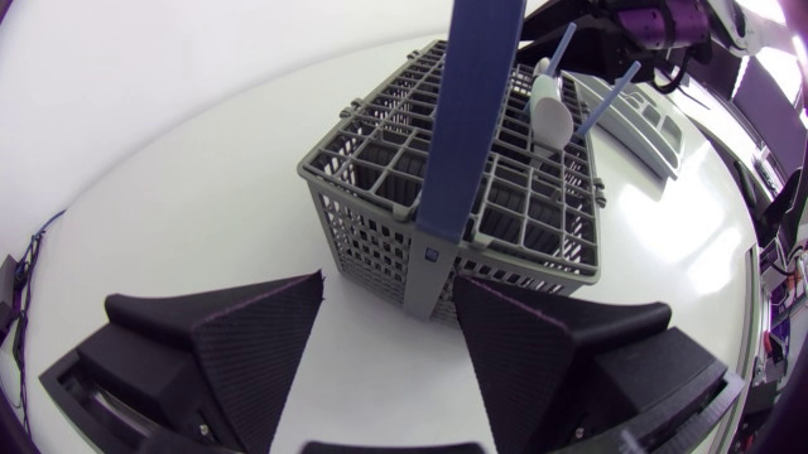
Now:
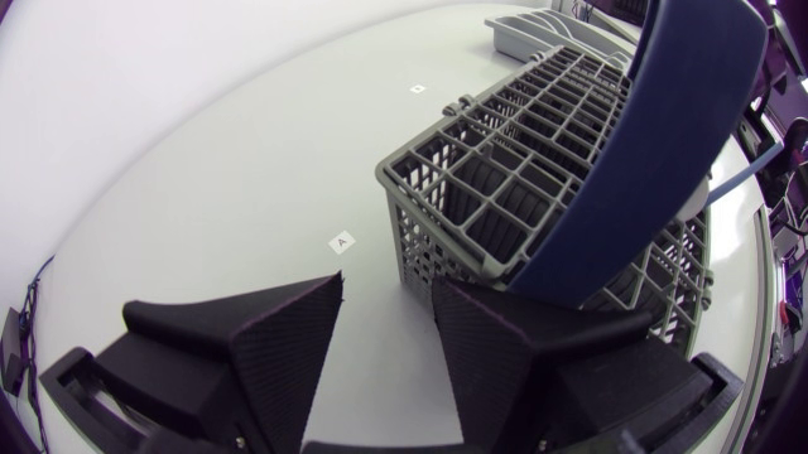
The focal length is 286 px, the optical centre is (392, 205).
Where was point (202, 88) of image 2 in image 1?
[252, 69]
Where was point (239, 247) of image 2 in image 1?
[293, 218]
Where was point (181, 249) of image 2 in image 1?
[227, 214]
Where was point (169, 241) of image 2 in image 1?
[214, 205]
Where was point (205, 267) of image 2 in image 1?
[254, 233]
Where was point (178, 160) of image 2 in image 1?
[224, 132]
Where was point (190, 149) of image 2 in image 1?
[237, 124]
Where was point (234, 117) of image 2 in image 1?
[284, 101]
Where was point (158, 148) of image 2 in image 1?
[200, 118]
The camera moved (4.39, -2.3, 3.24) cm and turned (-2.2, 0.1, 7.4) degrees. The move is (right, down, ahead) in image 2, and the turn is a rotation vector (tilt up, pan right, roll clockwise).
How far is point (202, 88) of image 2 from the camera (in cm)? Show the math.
Match in image 1: (252, 69)
Lens distortion: too large to triangulate
Depth ≈ 37.8 cm
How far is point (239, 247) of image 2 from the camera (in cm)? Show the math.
Match in image 1: (293, 218)
Lens distortion: too large to triangulate
Depth ≈ 22.8 cm
